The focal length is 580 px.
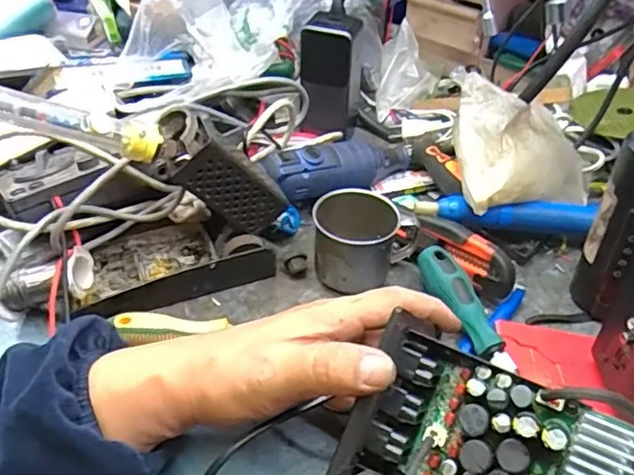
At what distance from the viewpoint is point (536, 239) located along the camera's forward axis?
51.2 centimetres

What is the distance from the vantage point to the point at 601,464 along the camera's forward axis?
27.0 centimetres

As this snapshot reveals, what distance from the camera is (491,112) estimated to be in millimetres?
477

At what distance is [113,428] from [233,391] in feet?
0.252

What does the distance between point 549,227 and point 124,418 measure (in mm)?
379

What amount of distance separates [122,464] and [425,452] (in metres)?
0.155

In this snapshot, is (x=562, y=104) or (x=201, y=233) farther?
(x=562, y=104)

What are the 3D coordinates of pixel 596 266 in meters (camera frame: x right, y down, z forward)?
(0.219, 0.022, 0.439)

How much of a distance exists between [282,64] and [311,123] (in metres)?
0.073

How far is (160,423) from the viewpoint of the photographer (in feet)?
1.054

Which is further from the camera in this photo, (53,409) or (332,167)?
(332,167)

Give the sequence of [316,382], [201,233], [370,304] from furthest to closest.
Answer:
[201,233]
[370,304]
[316,382]

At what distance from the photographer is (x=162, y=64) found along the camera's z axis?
0.617 m

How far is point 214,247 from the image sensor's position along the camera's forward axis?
0.494m

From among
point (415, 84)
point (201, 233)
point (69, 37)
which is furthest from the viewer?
point (69, 37)

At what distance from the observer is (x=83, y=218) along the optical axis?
1.463ft

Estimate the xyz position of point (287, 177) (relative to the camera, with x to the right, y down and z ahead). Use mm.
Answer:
(-26, -53, 508)

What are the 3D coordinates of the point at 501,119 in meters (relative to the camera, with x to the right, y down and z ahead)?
(0.153, -0.098, 0.471)

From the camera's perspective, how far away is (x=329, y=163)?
53.0cm

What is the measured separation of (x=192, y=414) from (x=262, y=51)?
0.363 m

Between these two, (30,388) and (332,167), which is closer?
(30,388)

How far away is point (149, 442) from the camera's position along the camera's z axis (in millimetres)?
332

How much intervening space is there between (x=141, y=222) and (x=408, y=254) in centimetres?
22.2
